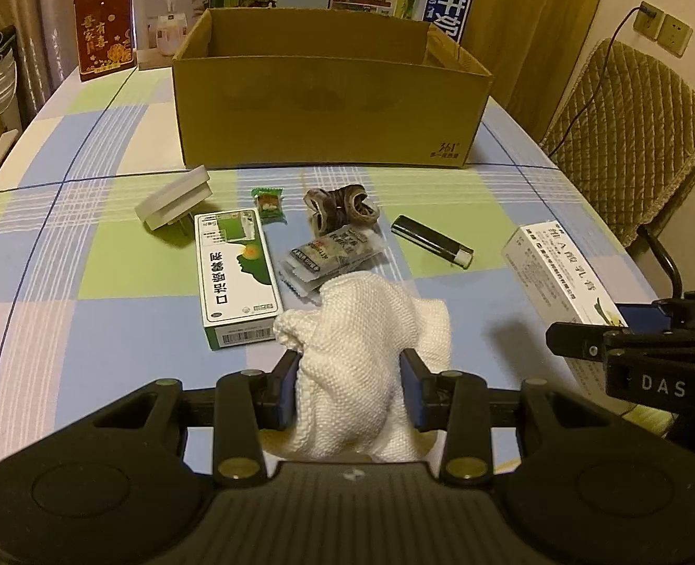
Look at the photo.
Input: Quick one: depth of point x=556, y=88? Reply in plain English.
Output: Point x=556, y=88 lies at roughly 933mm from the camera.
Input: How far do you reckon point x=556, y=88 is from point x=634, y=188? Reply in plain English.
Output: Point x=634, y=188 lies at a distance from point x=556, y=88 of about 423mm.
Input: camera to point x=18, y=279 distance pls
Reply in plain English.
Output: Looking through the camera, point x=18, y=279 is about 272mm away.
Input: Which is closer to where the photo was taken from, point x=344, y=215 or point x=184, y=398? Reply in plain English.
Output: Of point x=344, y=215 and point x=184, y=398, the camera is closer to point x=184, y=398.
